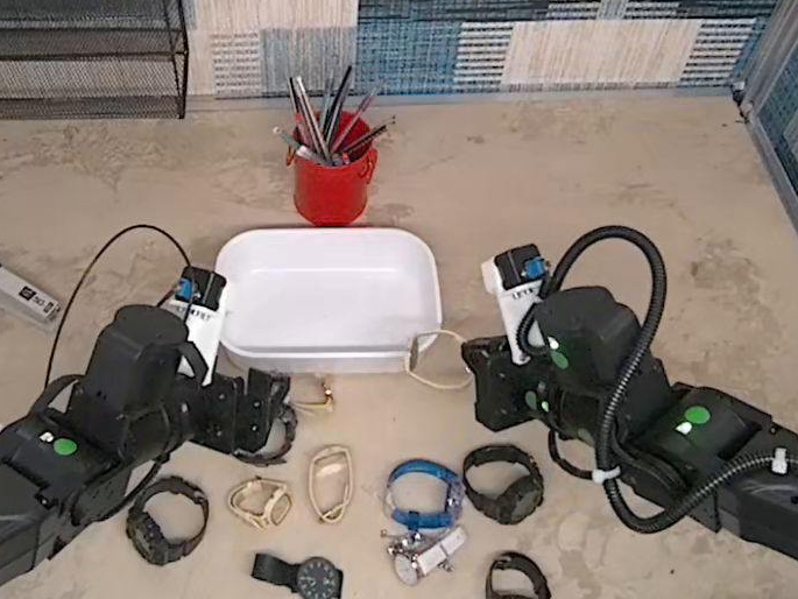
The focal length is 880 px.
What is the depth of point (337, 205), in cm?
111.5
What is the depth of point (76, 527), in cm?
59.6
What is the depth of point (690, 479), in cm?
57.3
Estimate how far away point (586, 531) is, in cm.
86.5
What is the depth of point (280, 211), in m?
1.113
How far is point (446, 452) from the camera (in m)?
0.900
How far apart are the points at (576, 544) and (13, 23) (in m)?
0.906
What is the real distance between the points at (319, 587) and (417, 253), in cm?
36.6
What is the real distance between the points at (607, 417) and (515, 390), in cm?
13.0
